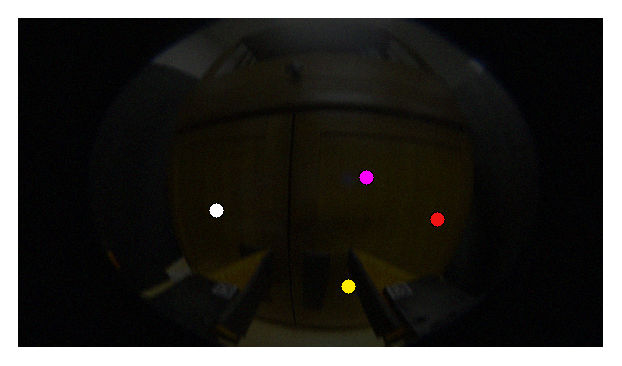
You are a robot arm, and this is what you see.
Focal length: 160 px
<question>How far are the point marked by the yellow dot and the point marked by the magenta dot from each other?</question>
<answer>182mm</answer>
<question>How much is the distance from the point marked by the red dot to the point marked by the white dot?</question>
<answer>317mm</answer>
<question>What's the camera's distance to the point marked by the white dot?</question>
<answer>194mm</answer>
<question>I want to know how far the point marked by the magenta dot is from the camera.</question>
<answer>159mm</answer>
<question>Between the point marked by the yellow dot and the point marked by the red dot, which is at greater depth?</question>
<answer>the point marked by the yellow dot</answer>
